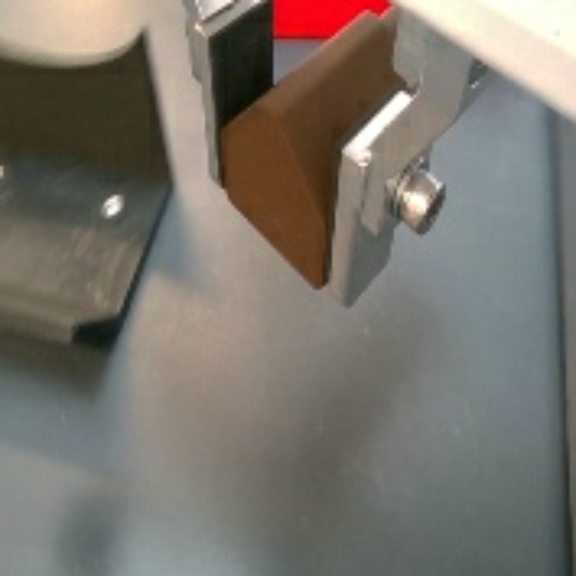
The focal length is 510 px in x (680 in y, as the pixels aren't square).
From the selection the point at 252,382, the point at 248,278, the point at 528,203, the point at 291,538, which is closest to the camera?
the point at 291,538

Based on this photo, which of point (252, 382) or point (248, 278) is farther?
point (248, 278)

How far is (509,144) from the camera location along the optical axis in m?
0.304

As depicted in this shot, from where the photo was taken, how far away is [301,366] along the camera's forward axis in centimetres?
23.8

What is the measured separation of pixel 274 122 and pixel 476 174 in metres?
0.207

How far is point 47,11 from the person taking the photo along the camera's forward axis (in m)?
0.376

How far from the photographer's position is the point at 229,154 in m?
0.139

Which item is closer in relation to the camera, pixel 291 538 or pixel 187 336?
pixel 291 538

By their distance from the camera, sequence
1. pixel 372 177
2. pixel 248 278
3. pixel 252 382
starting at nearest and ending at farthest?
pixel 372 177 < pixel 252 382 < pixel 248 278

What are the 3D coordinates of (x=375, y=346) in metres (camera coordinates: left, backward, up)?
(-0.041, -0.242, -0.021)

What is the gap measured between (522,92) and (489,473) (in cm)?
19.8

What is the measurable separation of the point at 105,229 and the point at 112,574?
0.133 m

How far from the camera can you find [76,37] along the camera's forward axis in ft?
1.182

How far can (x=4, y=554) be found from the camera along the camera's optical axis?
0.199 meters

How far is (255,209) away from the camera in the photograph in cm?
14.3

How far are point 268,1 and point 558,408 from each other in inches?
7.24

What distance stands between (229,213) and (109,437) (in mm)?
112

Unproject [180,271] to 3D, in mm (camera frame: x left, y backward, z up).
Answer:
(56, -264, 6)

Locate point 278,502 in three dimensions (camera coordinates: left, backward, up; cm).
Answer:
(0.4, -20.9, -6.7)

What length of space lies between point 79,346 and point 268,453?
0.102 metres

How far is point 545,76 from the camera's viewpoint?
68mm

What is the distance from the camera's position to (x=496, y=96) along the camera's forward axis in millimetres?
324
